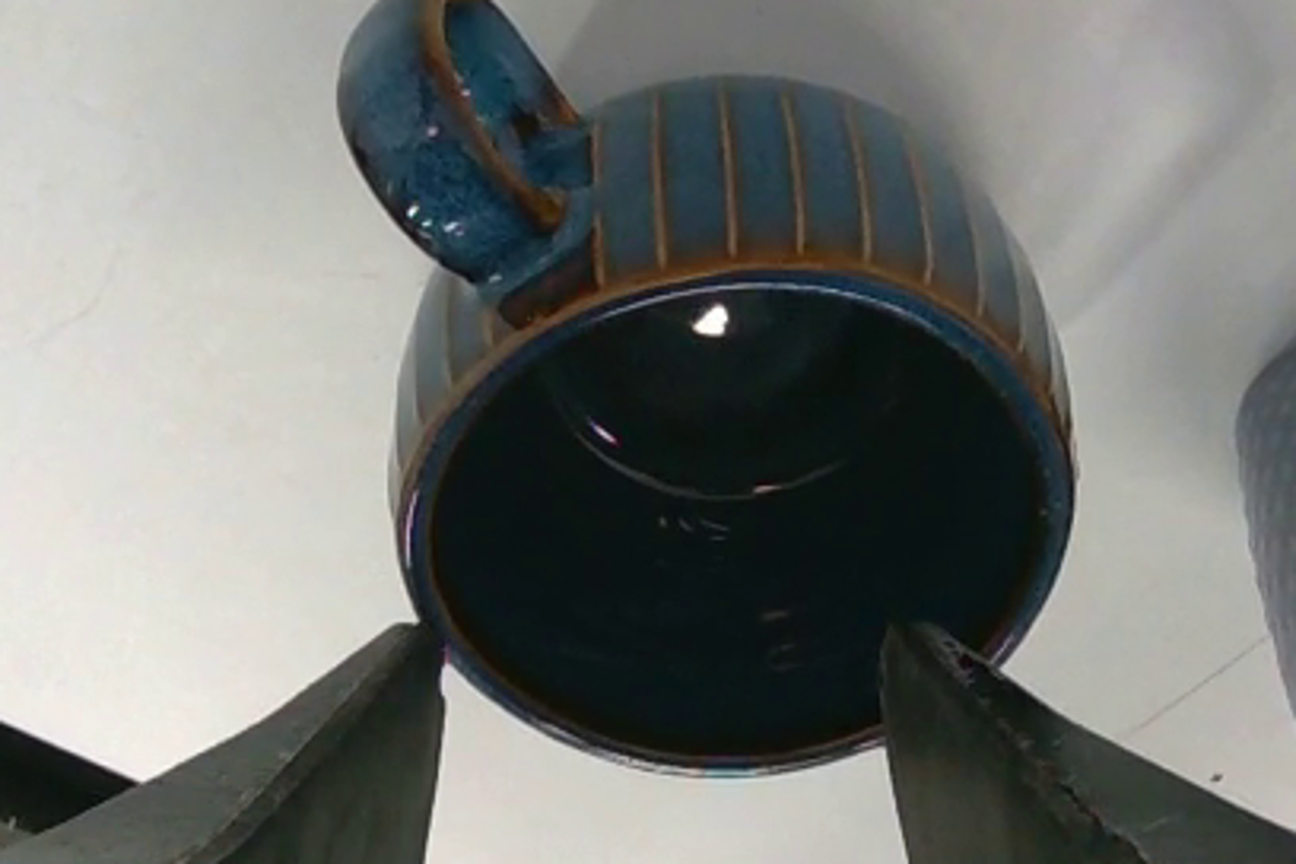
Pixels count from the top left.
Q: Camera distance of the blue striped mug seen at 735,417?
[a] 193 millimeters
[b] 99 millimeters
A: a
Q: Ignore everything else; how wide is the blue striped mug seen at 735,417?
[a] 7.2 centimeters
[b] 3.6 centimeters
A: a
